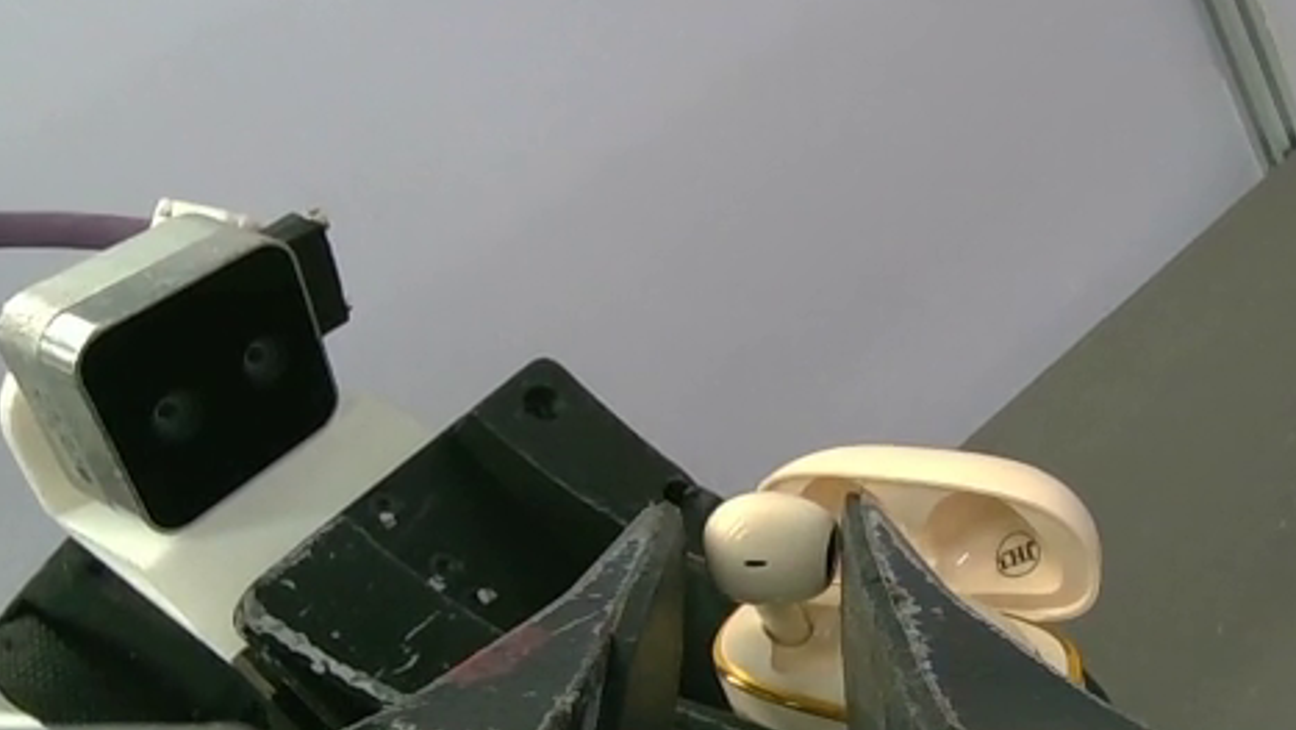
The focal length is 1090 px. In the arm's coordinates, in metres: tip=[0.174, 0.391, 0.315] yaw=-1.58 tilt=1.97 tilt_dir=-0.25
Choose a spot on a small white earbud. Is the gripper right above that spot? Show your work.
Small white earbud: at (772, 539)
Going straight down, the gripper lands at: (766, 528)
Offset right in the image ≈ 0.002 m
Offset up in the image ≈ -0.008 m
Image right, in the arm's axes = (cos(yaw), sin(yaw)) = (cos(-1.58), sin(-1.58)) = (-0.009, -1.000)
Image up, in the arm's axes = (-sin(yaw), cos(yaw)) = (1.000, -0.009)
Move = offset right · image right + offset up · image up = 0.002 · (-0.009, -1.000) + (-0.008) · (1.000, -0.009) = (-0.008, -0.002) m
Target = tip + move = (0.174, 0.391) + (-0.008, -0.002) = (0.166, 0.389) m
Length of the move = √((-0.008)² + (-0.002)²) = 0.008 m
Lined up (within 0.02 m)? 0.008 < 0.02, so yes
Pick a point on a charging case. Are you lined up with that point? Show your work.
Charging case: at (1005, 537)
Going straight down, the gripper lands at: (766, 528)
Offset right in the image ≈ 0.028 m
Offset up in the image ≈ -0.001 m
Image right, in the arm's axes = (cos(yaw), sin(yaw)) = (cos(-1.58), sin(-1.58)) = (-0.009, -1.000)
Image up, in the arm's axes = (-sin(yaw), cos(yaw)) = (1.000, -0.009)
Move = offset right · image right + offset up · image up = 0.028 · (-0.009, -1.000) + (-0.001) · (1.000, -0.009) = (-0.001, -0.028) m
Target = tip + move = (0.174, 0.391) + (-0.001, -0.028) = (0.173, 0.363) m
Length of the move = √((-0.001)² + (-0.028)²) = 0.028 m
Lined up (within 0.02 m)? 0.028 ≥ 0.02, so no
